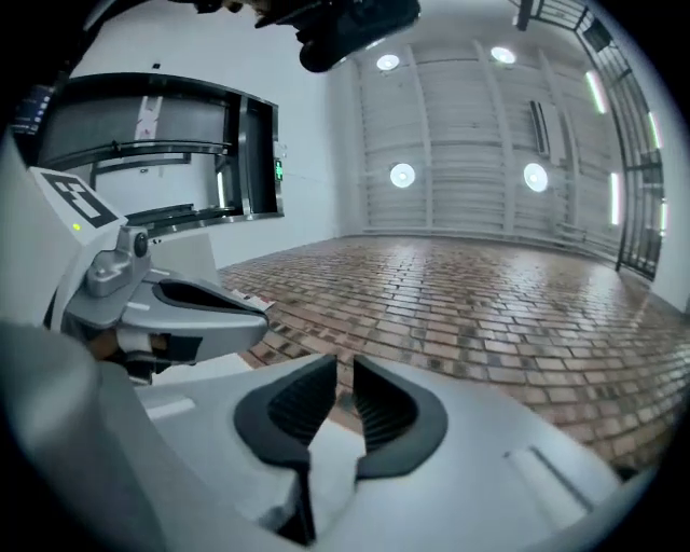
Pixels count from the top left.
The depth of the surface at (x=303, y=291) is 0.9 m.
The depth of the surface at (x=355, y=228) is 4.2 m.
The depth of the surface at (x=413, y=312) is 0.7 m.
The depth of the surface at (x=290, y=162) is 2.6 m.
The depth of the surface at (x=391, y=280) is 1.0 m.
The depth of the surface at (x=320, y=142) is 3.1 m.
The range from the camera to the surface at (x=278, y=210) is 2.4 m.
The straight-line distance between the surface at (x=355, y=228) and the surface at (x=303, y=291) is 3.5 m.
